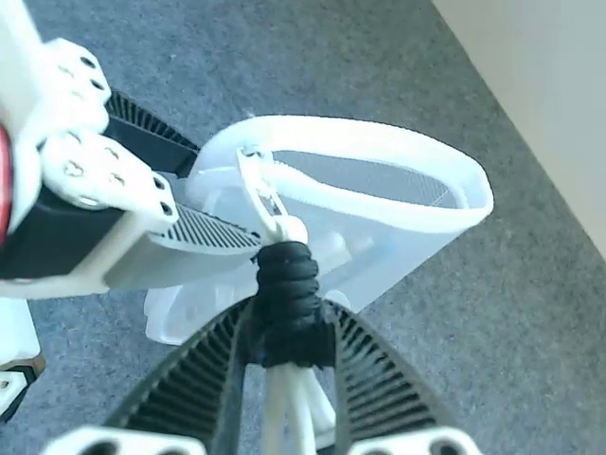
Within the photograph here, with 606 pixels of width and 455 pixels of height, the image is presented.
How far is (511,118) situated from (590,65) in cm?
10.1

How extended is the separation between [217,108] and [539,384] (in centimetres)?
39.3

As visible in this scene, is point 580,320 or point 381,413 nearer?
point 381,413

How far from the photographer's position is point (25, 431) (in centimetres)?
27.5

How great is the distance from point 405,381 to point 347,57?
0.434 metres

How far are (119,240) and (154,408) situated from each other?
0.176 ft

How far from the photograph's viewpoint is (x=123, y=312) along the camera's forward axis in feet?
1.038

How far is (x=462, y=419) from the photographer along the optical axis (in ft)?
1.194

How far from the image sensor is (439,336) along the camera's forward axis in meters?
0.384

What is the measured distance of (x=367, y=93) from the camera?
45.8 cm

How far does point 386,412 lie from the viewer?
0.086m

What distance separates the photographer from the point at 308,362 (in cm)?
11.5

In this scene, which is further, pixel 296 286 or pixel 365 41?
pixel 365 41

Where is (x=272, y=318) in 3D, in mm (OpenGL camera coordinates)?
(-12, -25, -121)

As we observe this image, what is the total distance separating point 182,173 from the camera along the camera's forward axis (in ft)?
0.702

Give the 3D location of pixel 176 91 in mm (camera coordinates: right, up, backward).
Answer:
(-127, 125, -392)

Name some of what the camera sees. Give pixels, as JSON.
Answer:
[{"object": "black cord", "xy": [287, 284]}]

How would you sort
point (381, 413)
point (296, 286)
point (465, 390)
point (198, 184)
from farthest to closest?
1. point (465, 390)
2. point (198, 184)
3. point (296, 286)
4. point (381, 413)
